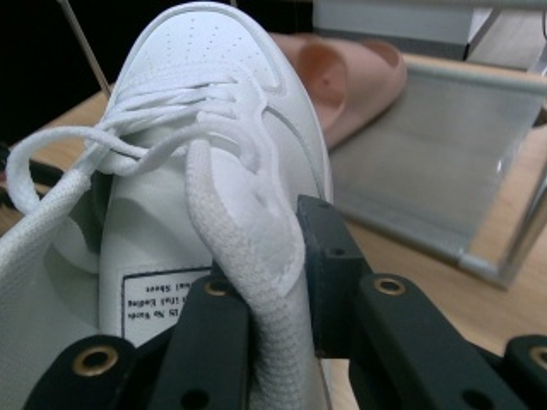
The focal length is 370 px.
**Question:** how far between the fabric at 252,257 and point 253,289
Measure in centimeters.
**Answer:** Roughly 0.6 centimeters.

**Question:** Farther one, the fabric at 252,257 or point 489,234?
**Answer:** Point 489,234.

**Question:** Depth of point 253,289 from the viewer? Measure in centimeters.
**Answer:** Roughly 7.1 centimeters.

